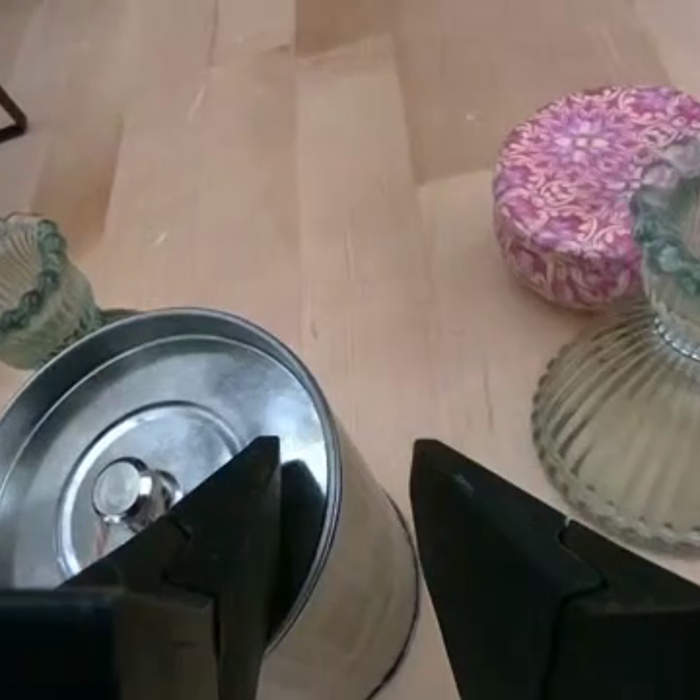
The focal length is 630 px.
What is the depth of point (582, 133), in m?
0.167
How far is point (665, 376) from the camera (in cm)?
13.3
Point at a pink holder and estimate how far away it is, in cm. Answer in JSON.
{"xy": [592, 160], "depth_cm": 16.3}
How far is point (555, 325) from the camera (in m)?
0.185
